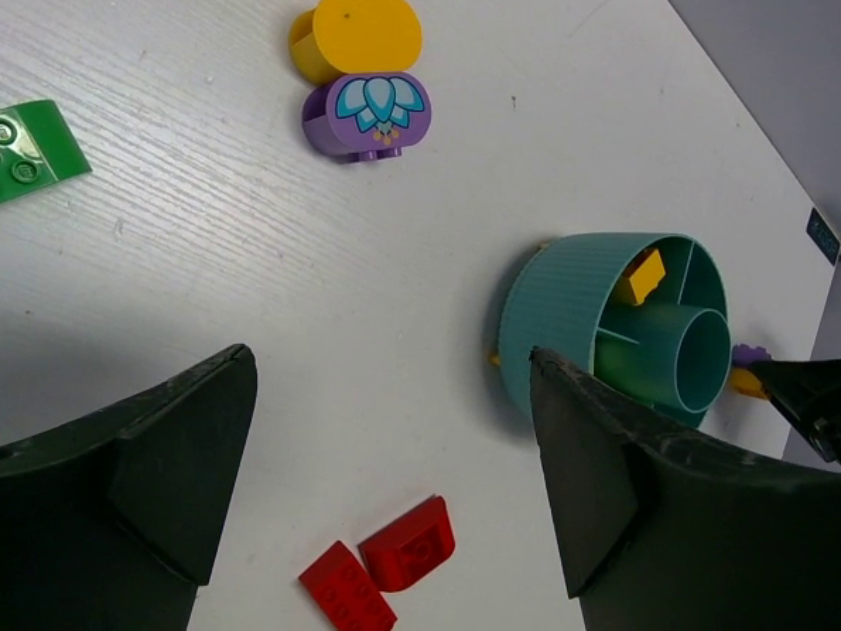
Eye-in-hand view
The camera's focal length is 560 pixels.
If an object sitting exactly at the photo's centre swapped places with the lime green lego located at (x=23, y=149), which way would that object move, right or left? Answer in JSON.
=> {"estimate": "left"}
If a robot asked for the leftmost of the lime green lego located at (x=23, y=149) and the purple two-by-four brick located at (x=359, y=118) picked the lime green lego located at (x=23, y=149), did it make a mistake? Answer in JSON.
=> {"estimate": "no"}
